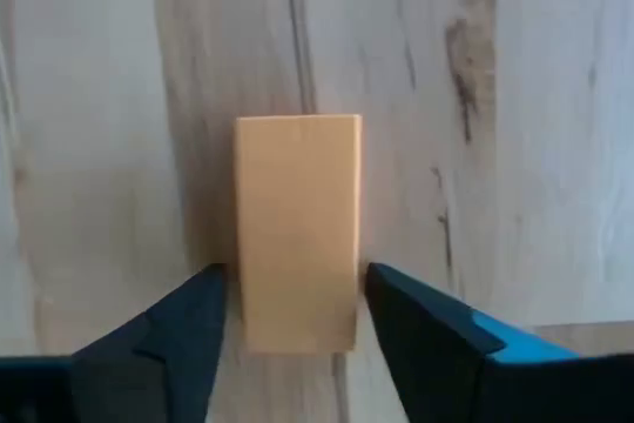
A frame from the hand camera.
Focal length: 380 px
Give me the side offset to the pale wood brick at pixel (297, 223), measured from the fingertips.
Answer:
Left 0.3 cm.
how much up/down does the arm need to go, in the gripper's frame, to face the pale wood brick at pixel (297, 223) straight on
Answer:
Up 2.0 cm.
